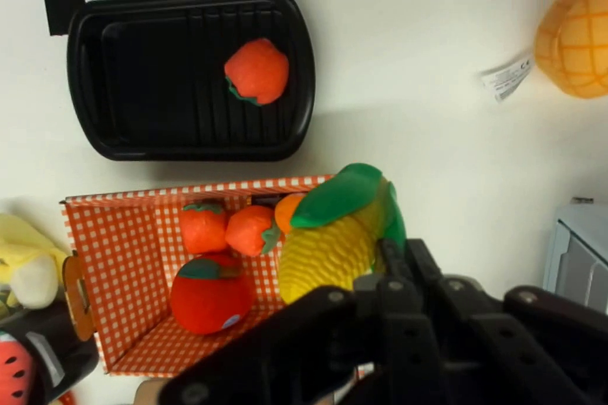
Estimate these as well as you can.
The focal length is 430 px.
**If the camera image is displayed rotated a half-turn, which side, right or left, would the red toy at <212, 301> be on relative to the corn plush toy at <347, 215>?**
right

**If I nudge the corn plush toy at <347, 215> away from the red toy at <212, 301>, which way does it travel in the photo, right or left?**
right

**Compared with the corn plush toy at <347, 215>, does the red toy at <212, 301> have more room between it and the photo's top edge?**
yes

